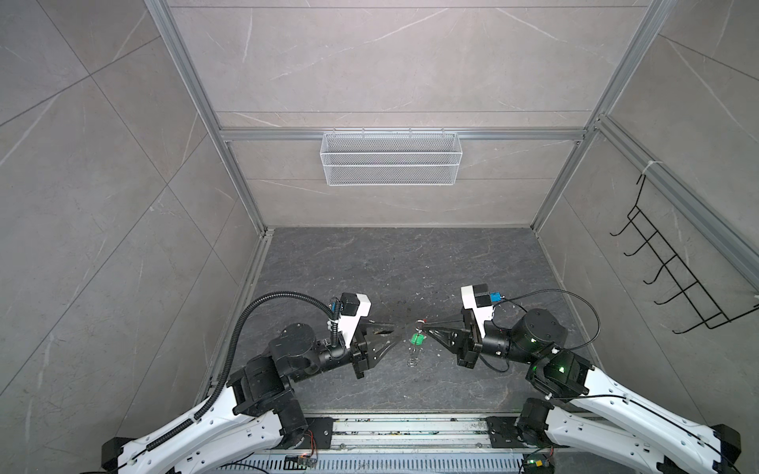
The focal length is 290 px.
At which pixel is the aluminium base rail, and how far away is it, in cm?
(422, 434), 76.4 cm
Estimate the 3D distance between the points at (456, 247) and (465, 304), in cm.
69.4
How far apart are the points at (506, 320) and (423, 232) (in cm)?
47.2
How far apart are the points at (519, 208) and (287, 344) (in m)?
1.08
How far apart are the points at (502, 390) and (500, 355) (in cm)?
37.2
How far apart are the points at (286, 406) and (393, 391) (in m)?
0.30
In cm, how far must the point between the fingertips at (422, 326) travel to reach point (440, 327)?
3.5
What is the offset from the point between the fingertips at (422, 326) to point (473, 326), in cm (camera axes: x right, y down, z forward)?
9.2, -0.6, -2.1
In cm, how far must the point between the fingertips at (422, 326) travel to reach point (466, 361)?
9.9
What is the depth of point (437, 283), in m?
1.06
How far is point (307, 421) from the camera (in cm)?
76.5
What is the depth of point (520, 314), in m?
0.98
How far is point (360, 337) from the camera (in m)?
0.51
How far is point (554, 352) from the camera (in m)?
0.45
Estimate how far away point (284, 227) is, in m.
1.23
